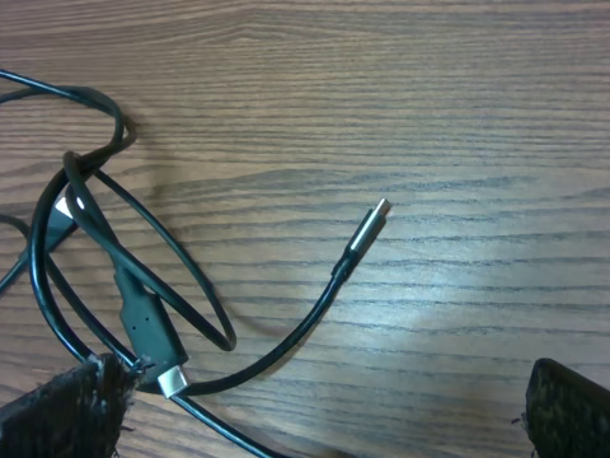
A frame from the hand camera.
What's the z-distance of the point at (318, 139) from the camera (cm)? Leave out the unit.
21.6
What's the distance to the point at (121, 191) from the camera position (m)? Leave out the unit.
0.239
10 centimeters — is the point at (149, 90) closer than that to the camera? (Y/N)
N
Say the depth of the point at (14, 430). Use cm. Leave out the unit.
6.5
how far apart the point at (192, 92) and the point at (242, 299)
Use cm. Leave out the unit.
12.7
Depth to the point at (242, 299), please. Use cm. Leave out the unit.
20.8
